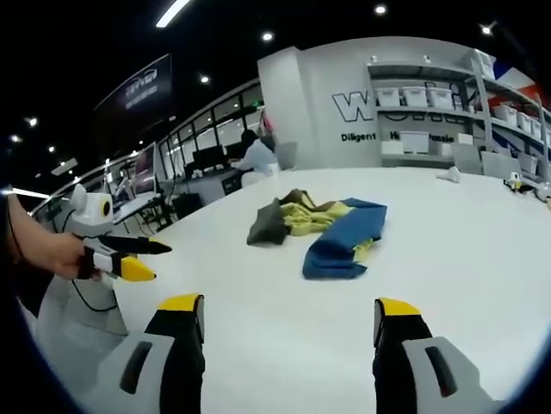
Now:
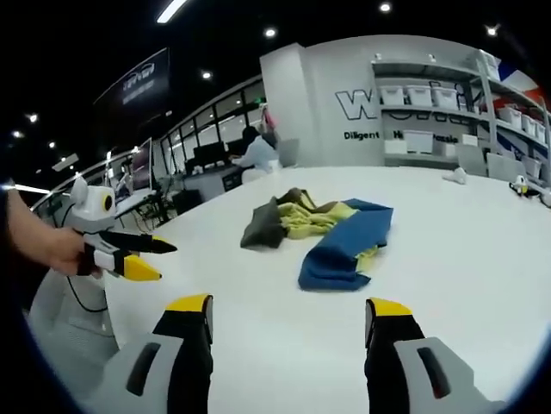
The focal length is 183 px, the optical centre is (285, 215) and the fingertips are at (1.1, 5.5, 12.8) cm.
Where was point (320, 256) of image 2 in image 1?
[322, 248]
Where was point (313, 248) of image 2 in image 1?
[315, 242]
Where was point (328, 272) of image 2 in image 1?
[328, 262]
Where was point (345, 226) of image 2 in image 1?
[343, 222]
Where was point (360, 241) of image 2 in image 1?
[356, 235]
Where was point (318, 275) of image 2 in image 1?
[320, 265]
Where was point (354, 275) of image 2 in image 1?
[352, 264]
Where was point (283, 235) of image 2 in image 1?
[286, 232]
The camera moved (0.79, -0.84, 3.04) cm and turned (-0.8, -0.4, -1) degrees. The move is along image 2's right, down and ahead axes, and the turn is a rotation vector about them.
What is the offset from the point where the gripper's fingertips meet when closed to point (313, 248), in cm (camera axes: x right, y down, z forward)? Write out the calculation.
Same point in image 1: (315, 242)
Lens distortion: small
Corrected for the turn = (315, 242) rotated by (0.8, 0.4, 1) degrees = (316, 240)
Shift in y = 240 - 248 = -8 px, too small to triangulate
Estimated depth: about 28.0 cm
Right of the camera = (x - centre x) * depth / focal length = (313 - 285) * 28.0 / 183 = 4.3 cm
Down from the camera = (y - centre y) * depth / focal length = (248 - 215) * 28.0 / 183 = 5.0 cm
From the fingertips = (right, down, depth) - fingertips = (4.3, 5.0, 28.0) - (1.1, 5.5, 12.8) = (3.2, -0.5, 15.2) cm
Is that point where the fingertips would close? no
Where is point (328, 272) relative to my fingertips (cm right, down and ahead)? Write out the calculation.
Same point in image 1: (328, 262)
Lens distortion: too large to triangulate
Estimated depth: about 24.1 cm
Right of the camera: about 5.9 cm
Down from the camera: about 7.9 cm
From the fingertips = (right, down, depth) - fingertips = (5.9, 7.9, 24.1) - (1.1, 5.5, 12.8) = (4.8, 2.4, 11.3) cm
Is that point where the fingertips would close? no
